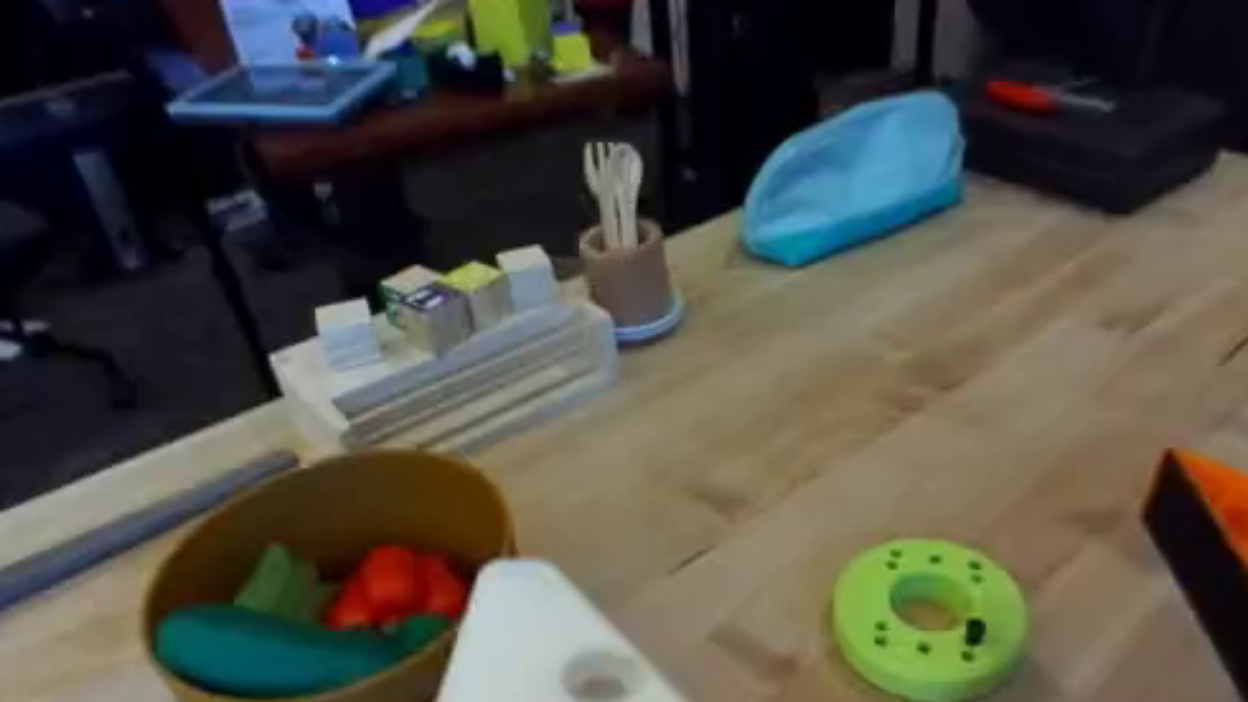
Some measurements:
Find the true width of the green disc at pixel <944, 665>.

8.7 cm.

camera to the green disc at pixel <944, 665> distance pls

40.1 cm.

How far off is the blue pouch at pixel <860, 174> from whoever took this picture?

75.2 cm.

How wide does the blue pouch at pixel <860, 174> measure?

10.2 cm.

